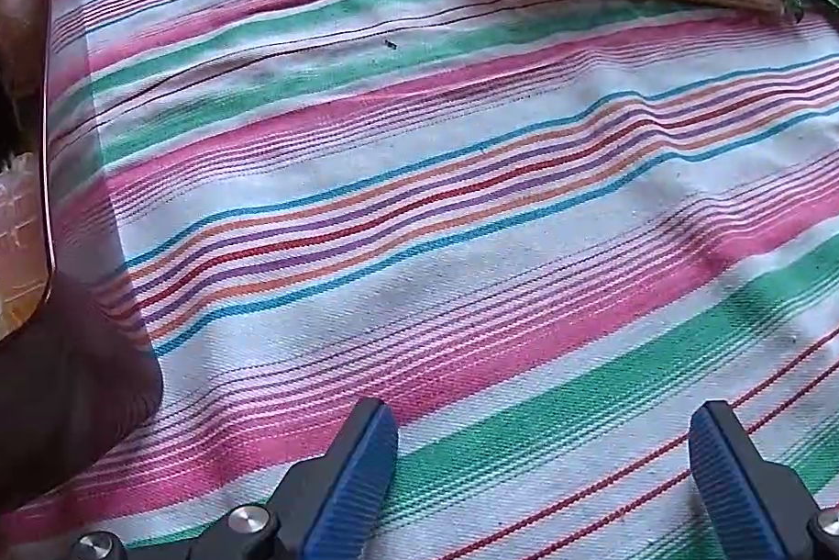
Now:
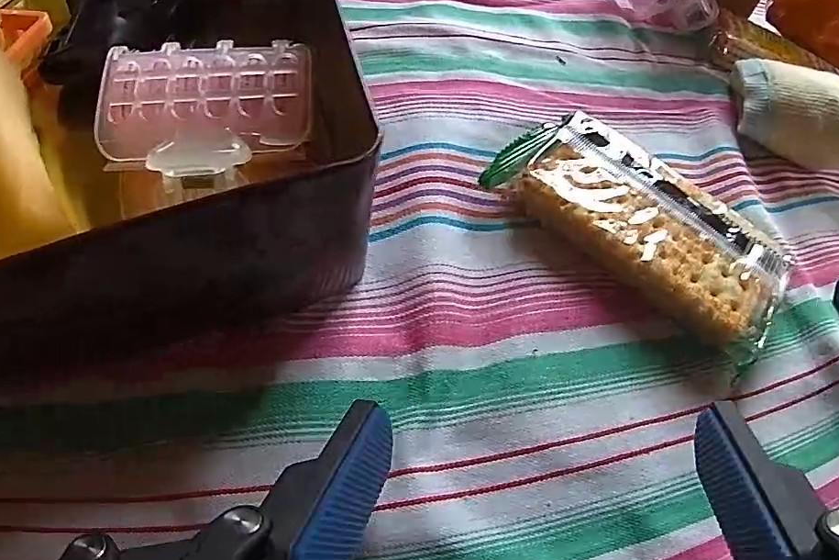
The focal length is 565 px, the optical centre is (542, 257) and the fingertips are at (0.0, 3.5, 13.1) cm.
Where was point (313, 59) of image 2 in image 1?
[45, 170]
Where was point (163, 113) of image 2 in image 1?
out of view
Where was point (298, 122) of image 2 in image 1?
[41, 251]
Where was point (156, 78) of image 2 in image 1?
out of view
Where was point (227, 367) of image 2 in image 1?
[53, 536]
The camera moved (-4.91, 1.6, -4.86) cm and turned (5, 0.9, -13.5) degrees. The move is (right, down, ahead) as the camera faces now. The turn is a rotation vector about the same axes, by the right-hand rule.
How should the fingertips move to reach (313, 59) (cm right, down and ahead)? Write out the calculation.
Same point in image 1: (45, 170)
Lens distortion: too large to triangulate
Estimated depth: about 15.7 cm
Right of the camera: about -7.1 cm
Down from the camera: about -6.2 cm
From the fingertips = (right, down, depth) - fingertips = (-7.1, -6.2, 15.7) - (0.0, 3.5, 13.1) = (-7.1, -9.7, 2.6) cm
Between the fingers? no
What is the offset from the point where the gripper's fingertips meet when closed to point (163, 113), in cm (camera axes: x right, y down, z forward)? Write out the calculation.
Same point in image 1: out of view, so can't triangulate
Estimated depth: about 12.1 cm
Right of the camera: about -10.0 cm
Down from the camera: about -3.8 cm
From the fingertips = (right, down, depth) - fingertips = (-10.0, -3.8, 12.1) - (0.0, 3.5, 13.1) = (-10.0, -7.3, -1.0) cm
Between the fingers? no
